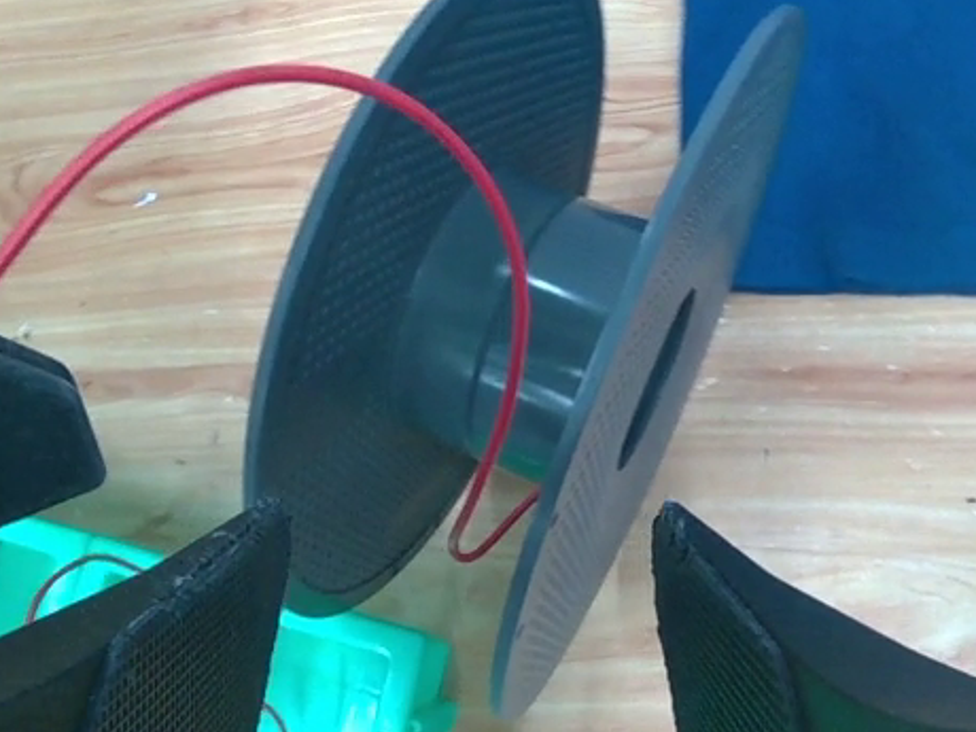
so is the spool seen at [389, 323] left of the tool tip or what Yep
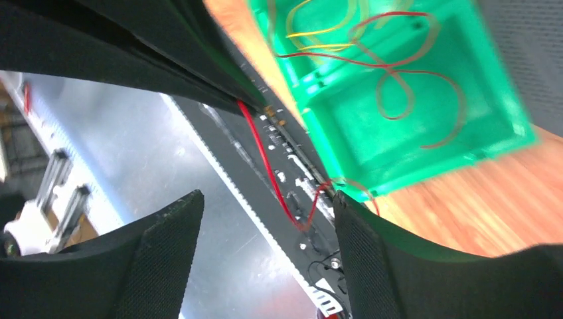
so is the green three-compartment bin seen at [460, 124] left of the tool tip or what Nope
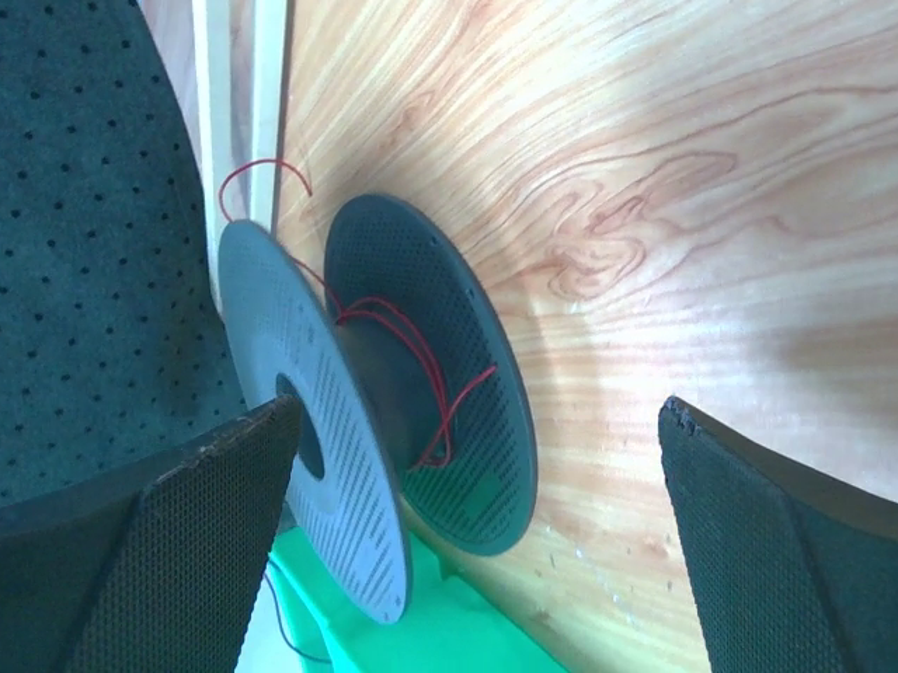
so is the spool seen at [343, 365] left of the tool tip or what Yep
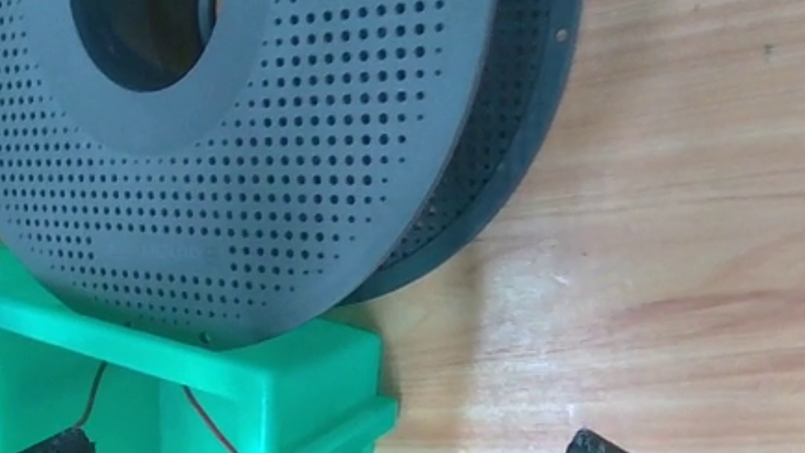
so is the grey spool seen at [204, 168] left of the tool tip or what Yep
